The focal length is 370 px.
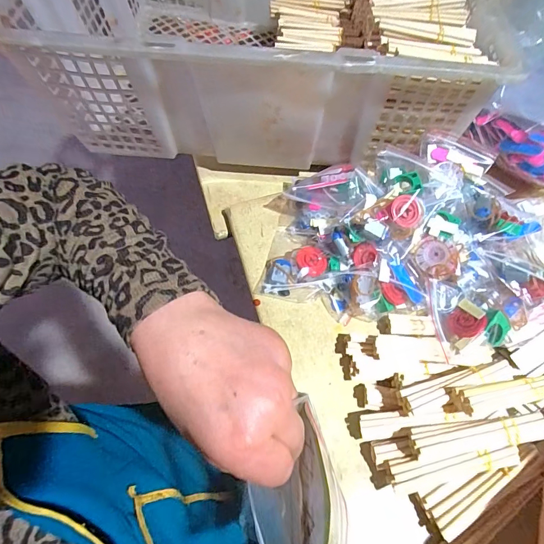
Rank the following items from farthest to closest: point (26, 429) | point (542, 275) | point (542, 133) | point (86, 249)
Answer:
point (542, 133) > point (542, 275) > point (86, 249) > point (26, 429)

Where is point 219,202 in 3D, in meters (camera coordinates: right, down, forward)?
(-0.063, -0.087, 0.448)

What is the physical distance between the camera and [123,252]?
0.944ft

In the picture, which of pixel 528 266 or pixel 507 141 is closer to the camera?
pixel 528 266

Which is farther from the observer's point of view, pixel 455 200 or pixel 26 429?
pixel 455 200

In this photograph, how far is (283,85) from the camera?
0.31m

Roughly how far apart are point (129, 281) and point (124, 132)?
0.727 ft

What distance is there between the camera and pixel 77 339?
1.13 metres

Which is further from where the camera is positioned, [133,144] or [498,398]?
[133,144]

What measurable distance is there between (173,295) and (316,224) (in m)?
0.20

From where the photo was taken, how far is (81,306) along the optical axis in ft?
3.69

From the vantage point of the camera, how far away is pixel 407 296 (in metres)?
0.36

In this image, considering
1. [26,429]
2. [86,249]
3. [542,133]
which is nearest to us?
[26,429]

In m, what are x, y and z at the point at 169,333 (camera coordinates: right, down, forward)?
(-0.064, 0.038, 0.247)

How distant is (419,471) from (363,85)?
329mm

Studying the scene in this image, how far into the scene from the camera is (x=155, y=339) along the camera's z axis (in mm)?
246

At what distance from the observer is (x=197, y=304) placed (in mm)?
262

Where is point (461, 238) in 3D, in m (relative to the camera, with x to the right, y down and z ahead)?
(0.197, -0.036, 0.364)

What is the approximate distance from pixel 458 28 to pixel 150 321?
1.344ft

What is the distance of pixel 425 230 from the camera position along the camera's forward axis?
0.36 metres

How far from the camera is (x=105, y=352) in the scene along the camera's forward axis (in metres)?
1.14

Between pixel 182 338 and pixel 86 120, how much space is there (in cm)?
28.9

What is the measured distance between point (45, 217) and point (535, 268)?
436 mm
